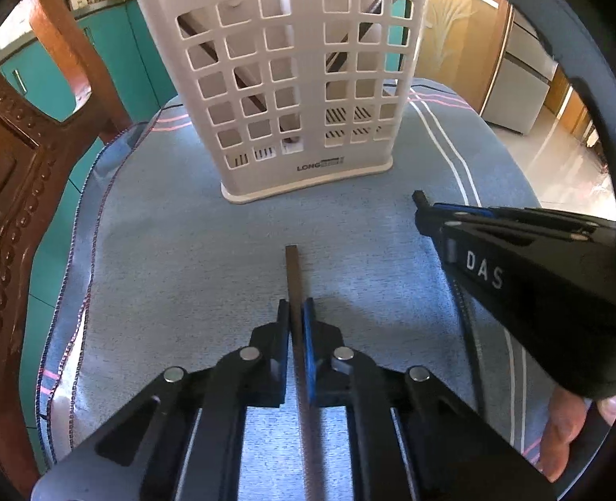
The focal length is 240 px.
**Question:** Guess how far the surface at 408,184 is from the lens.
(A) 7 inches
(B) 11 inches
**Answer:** (A)

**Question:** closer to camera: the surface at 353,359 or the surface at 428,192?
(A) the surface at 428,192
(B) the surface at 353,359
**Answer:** (B)

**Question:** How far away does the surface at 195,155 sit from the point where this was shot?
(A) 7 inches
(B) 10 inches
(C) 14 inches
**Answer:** (A)

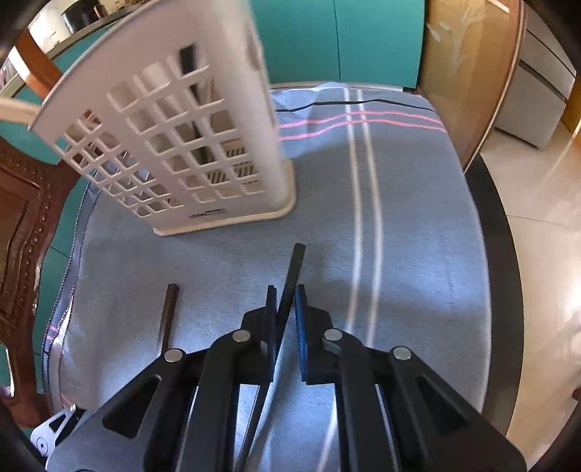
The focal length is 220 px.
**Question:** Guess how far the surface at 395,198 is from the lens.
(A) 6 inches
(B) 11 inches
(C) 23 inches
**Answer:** (A)

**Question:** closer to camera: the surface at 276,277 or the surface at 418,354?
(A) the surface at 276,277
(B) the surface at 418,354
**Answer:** (B)

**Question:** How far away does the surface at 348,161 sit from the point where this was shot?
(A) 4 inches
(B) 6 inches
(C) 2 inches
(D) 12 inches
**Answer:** (B)

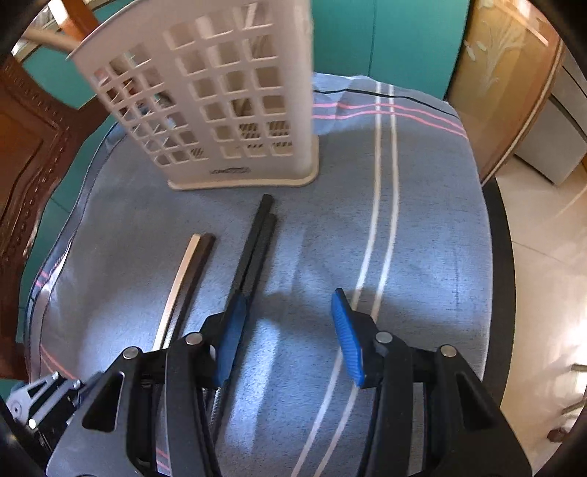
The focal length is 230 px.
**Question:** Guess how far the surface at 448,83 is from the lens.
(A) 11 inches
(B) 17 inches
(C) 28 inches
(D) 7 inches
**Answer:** (C)

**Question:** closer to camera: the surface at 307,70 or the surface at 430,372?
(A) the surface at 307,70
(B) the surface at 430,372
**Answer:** (B)

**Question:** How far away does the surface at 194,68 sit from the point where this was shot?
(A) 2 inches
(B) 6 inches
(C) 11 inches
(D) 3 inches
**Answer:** (D)

